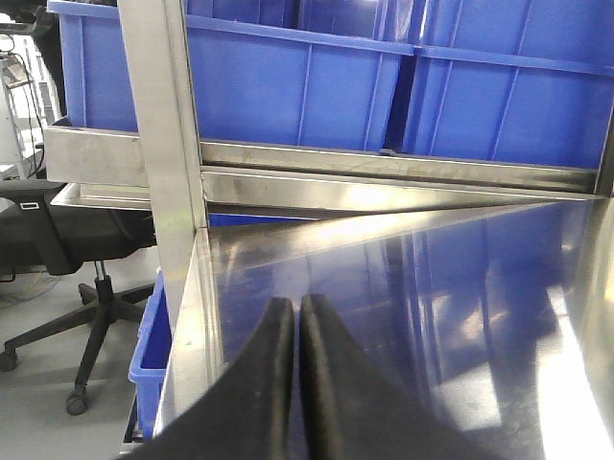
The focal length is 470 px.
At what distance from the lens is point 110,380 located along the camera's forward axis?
4.766ft

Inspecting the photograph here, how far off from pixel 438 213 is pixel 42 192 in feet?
3.17

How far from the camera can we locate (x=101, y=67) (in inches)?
23.44

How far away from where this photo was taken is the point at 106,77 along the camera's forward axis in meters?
0.60

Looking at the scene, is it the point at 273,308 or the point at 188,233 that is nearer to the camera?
the point at 273,308

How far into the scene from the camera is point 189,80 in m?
0.55

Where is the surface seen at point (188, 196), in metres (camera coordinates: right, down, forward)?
(-0.131, -0.015, 0.584)

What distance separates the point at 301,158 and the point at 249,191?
0.09m

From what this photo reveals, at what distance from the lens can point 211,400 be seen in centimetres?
7.3

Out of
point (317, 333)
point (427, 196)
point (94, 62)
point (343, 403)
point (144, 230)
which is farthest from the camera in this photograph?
point (144, 230)

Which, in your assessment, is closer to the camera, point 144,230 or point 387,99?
point 387,99

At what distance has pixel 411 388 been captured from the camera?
1.073 ft

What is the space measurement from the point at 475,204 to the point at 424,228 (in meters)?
0.12

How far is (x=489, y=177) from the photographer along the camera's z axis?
69.2 centimetres

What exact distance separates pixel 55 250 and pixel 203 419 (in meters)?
1.30

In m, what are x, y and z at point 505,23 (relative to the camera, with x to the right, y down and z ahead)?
(0.291, -0.257, 0.658)

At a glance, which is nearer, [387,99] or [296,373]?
[296,373]

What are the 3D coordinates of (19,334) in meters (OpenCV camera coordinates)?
(-0.881, 0.405, 1.531)

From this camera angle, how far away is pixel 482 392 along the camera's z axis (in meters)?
0.32

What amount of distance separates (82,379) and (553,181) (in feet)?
4.32

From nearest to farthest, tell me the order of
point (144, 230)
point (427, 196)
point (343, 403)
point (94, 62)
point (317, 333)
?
point (343, 403), point (317, 333), point (94, 62), point (427, 196), point (144, 230)

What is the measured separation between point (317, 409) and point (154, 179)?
528mm

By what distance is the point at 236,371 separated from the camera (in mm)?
82
